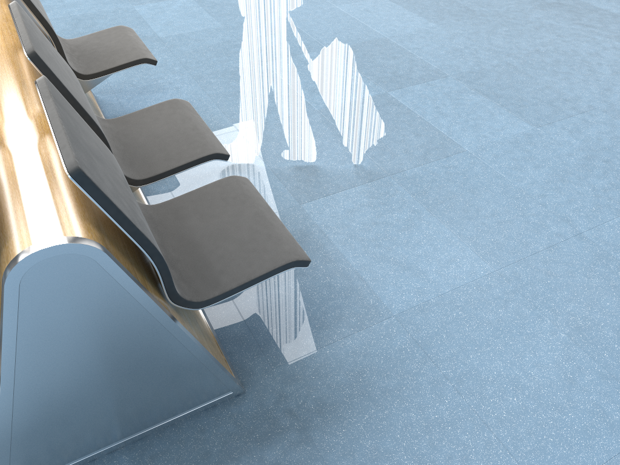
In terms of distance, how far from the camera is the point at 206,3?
4448 millimetres

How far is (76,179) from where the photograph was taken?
110 cm

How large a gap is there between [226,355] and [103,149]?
0.77 meters

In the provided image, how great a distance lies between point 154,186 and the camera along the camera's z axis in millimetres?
2536

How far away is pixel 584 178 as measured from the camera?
263 centimetres

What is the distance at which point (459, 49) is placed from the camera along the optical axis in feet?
12.4

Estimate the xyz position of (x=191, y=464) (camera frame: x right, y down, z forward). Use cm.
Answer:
(-34, 66, 154)

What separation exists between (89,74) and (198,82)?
2.92ft

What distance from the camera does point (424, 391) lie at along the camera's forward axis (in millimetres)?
1727

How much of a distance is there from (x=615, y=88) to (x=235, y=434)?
3.15 metres

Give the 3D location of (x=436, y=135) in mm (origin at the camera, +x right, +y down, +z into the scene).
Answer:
(689, -528, 2917)

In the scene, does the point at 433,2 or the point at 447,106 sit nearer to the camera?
the point at 447,106

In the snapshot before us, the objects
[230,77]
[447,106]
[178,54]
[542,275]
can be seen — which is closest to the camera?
[542,275]

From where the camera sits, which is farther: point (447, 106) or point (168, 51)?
point (168, 51)

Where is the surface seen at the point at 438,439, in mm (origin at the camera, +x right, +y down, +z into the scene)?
(385, 618, 1606)

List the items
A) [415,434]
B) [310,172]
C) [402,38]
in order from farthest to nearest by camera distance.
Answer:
[402,38], [310,172], [415,434]

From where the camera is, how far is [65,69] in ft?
6.18

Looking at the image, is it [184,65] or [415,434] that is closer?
[415,434]

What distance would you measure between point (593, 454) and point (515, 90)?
2370mm

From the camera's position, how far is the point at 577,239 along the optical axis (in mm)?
2289

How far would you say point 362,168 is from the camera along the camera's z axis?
267 cm

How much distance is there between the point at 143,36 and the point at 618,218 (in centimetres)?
329

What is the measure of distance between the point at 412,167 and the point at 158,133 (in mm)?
1243
